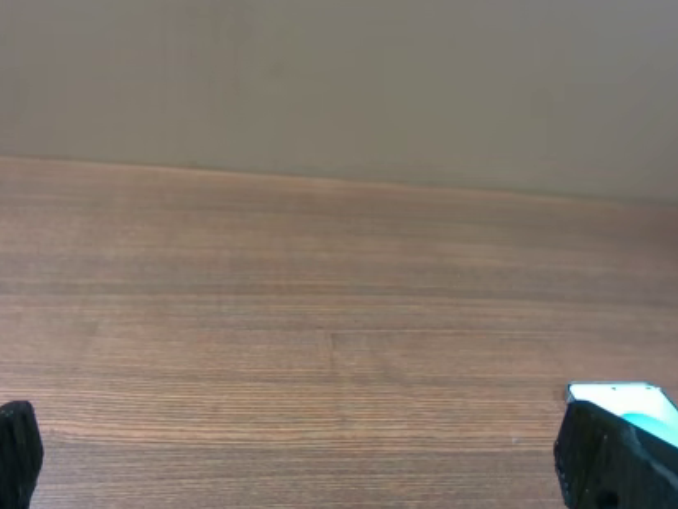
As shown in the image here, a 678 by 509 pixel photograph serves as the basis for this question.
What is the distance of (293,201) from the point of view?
0.56 meters

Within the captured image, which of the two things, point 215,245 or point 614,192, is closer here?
point 215,245

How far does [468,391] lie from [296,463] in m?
0.13

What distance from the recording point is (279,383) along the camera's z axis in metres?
0.34

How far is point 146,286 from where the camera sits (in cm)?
40.1

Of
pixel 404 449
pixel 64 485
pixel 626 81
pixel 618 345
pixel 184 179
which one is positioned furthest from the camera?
pixel 626 81

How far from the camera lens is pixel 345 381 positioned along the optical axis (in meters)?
0.35

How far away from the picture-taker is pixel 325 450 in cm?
30.1

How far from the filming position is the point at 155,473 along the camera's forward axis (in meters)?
0.27

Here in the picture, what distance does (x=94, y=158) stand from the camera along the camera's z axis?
1.894 ft

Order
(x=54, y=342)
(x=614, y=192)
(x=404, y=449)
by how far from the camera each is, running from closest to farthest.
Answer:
(x=404, y=449) → (x=54, y=342) → (x=614, y=192)

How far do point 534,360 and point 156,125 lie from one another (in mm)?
440

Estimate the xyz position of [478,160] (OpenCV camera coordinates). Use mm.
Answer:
(166, -114, 649)

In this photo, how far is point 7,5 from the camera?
19.02 inches

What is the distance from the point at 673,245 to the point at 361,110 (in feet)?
1.22

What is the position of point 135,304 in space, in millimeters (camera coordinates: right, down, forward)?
(-149, 37, 380)

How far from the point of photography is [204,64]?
0.54 meters

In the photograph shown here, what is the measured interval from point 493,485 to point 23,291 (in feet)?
1.11

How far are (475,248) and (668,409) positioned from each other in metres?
0.22

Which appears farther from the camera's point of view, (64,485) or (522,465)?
(522,465)

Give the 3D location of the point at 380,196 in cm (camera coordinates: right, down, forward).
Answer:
(4.5, -6.6, 60.4)

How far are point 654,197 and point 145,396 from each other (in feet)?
2.23

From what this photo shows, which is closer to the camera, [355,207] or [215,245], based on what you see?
[215,245]
